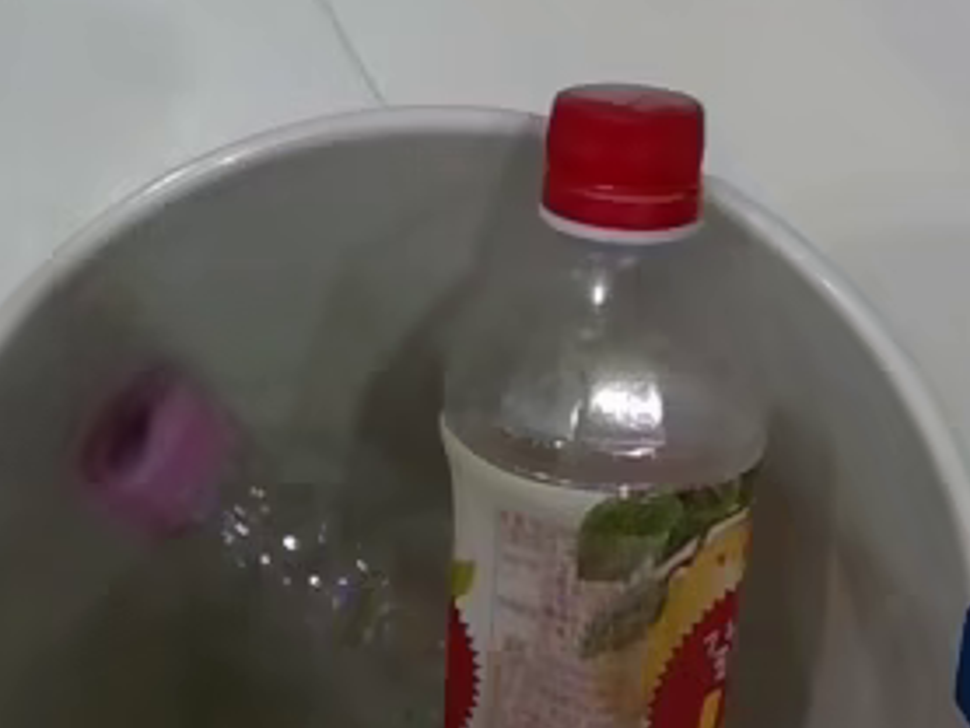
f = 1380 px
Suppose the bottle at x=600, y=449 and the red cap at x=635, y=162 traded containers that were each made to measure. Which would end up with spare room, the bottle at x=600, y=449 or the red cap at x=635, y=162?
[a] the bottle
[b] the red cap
b
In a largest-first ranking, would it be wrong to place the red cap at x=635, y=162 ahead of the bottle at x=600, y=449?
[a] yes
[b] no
a
